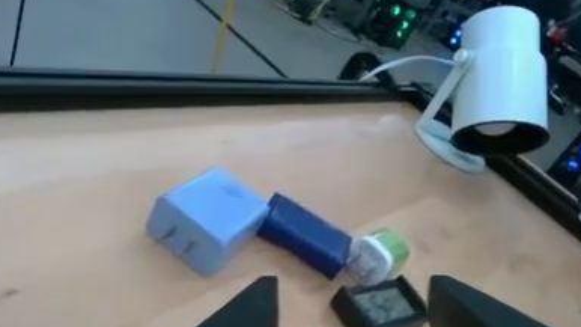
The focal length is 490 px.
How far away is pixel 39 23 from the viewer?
213.3cm

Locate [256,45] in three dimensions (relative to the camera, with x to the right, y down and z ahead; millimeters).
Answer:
(-213, -740, 3191)

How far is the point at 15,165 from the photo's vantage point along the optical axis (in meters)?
0.27

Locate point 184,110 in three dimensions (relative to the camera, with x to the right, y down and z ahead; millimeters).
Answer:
(-85, -41, 399)

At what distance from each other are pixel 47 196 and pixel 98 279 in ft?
0.20

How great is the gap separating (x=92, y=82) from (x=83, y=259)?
140 millimetres

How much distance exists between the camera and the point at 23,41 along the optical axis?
6.418 feet

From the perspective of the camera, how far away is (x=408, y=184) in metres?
0.49

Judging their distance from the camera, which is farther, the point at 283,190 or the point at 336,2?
the point at 336,2

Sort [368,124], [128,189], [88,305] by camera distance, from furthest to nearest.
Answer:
[368,124]
[128,189]
[88,305]

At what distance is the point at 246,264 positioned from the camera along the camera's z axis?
0.943 feet

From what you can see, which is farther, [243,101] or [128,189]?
[243,101]

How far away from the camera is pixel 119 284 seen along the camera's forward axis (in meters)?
0.24

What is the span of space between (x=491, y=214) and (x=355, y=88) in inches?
8.63

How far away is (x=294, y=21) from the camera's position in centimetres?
405.3

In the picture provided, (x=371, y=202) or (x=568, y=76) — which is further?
(x=568, y=76)

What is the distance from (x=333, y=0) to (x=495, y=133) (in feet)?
14.39

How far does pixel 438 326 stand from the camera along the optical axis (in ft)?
0.31

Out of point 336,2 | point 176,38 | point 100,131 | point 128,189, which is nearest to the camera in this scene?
point 128,189

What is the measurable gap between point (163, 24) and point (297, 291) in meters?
2.68

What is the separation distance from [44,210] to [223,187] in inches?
3.76

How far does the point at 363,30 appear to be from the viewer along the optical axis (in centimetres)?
483.8

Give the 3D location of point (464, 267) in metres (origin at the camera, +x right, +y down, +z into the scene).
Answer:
(0.149, 0.089, 0.407)
